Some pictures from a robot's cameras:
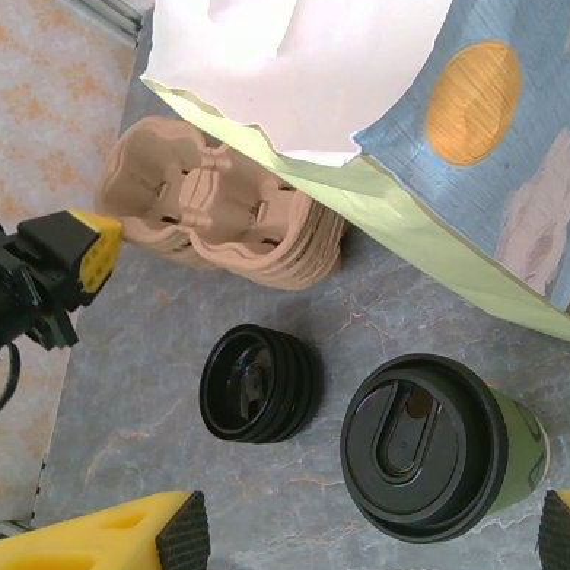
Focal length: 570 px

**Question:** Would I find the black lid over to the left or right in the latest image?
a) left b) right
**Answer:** b

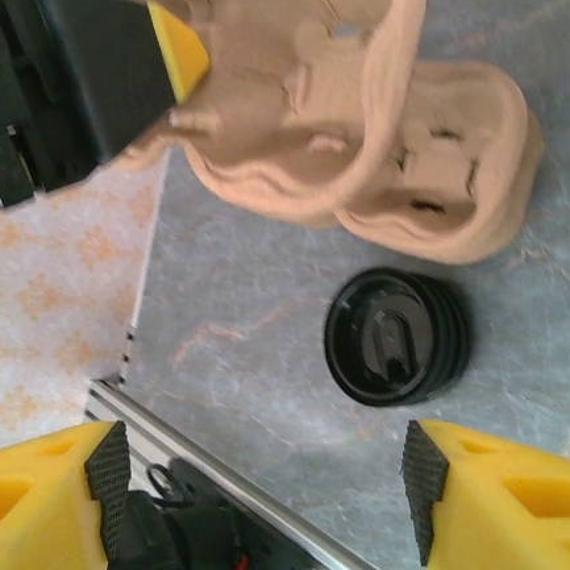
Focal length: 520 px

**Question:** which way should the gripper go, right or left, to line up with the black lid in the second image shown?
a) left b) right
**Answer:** b

